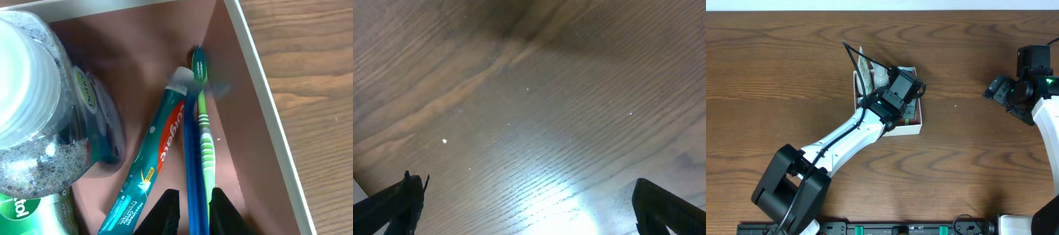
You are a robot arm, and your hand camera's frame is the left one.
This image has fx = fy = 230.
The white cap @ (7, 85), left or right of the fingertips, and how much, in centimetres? Estimate: 4.9 cm left.
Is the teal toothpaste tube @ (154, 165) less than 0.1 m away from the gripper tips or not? Yes
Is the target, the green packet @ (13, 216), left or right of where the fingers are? I'd say left.
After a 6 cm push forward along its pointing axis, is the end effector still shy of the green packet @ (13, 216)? No
